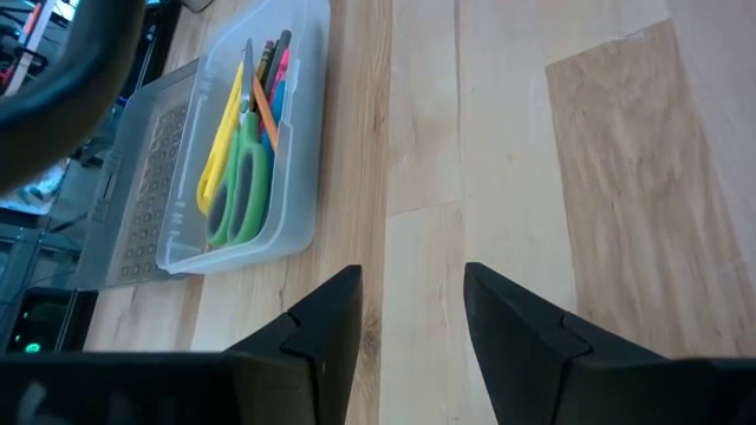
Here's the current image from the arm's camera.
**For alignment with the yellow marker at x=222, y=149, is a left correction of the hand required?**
yes

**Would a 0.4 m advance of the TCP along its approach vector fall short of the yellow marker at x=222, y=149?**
no

